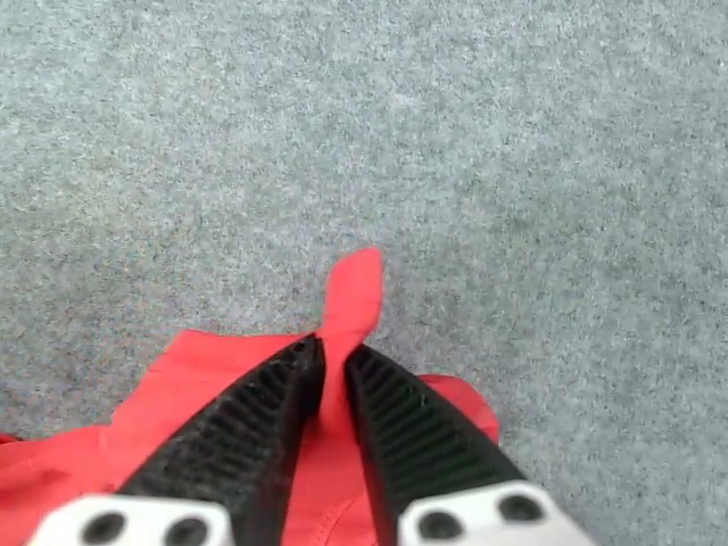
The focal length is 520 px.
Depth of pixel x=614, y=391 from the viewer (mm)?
about 261 mm

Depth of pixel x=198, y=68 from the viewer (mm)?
about 265 mm

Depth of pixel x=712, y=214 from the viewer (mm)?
about 268 mm

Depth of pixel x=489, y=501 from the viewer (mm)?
about 76 mm

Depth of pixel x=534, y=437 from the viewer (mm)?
about 258 mm

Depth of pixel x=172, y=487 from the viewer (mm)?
about 81 mm

